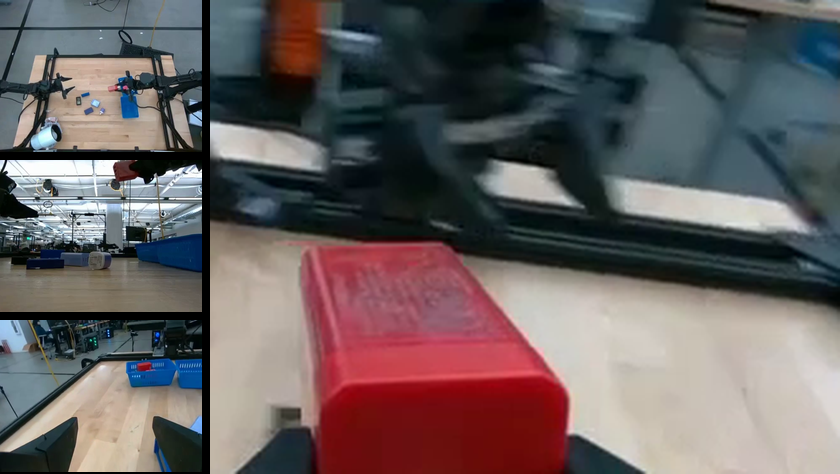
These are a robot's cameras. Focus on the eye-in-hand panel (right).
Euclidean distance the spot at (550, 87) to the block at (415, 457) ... 390 millimetres.
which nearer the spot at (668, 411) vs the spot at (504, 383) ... The spot at (504, 383).
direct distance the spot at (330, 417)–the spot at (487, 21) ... 372 millimetres.
